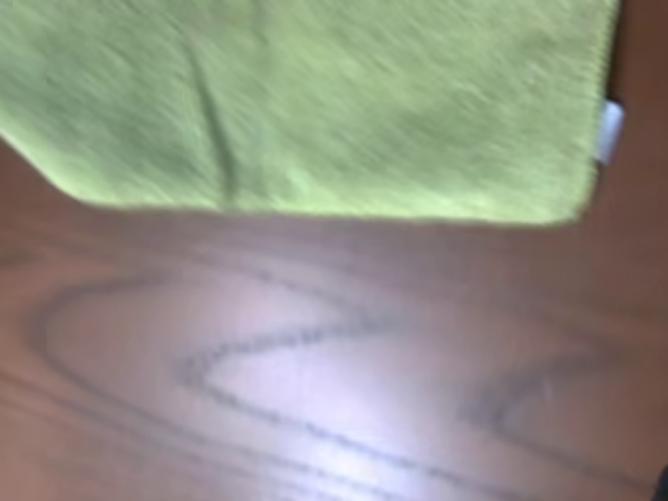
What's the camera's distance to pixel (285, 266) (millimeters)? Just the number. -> 303
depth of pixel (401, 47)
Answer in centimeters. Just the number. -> 27.1
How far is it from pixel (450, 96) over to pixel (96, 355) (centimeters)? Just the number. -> 21.5
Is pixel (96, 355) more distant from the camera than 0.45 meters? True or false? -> False
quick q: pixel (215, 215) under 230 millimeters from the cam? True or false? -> False
